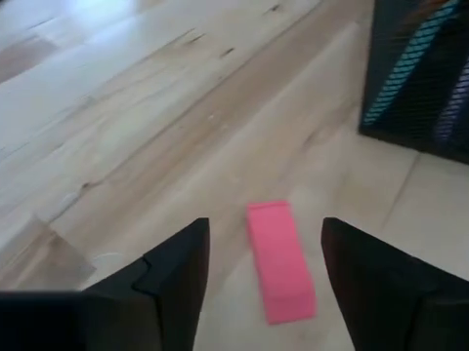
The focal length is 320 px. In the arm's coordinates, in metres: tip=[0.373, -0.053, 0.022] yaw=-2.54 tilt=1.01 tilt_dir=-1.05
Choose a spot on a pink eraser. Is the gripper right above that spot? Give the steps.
Pink eraser: at (286, 284)
Going straight down, the gripper lands at: (254, 267)
Gap right in the image ≈ 0.013 m
Gap up in the image ≈ -0.007 m
Image right, in the arm's axes = (cos(yaw), sin(yaw)) = (cos(-2.54), sin(-2.54)) = (-0.824, -0.566)
Image up, in the arm's axes = (-sin(yaw), cos(yaw)) = (0.566, -0.824)
Move = gap right * image right + gap up * image up = 0.013 * (-0.824, -0.566) + (-0.007) * (0.566, -0.824) = (-0.015, -0.002) m
Goal = tip + move = (0.373, -0.053) + (-0.015, -0.002) = (0.358, -0.055) m
Distance to move = sqrt((-0.015)^2 + (-0.002)^2) = 0.015 m
Lined up (within 0.02 m)? 0.015 < 0.02, so yes
